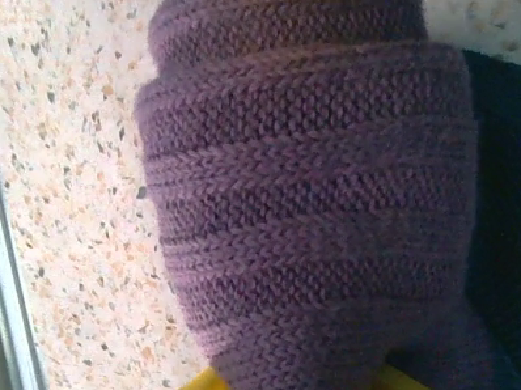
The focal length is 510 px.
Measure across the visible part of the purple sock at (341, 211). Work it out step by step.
True size ≈ 4.8 cm
Endpoints: (160, 238), (476, 192)
Size in pixels = √((476 − 160)² + (238 − 192)²) = 319 px
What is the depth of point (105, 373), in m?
0.162
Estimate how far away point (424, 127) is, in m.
0.071
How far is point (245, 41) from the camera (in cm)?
6.7
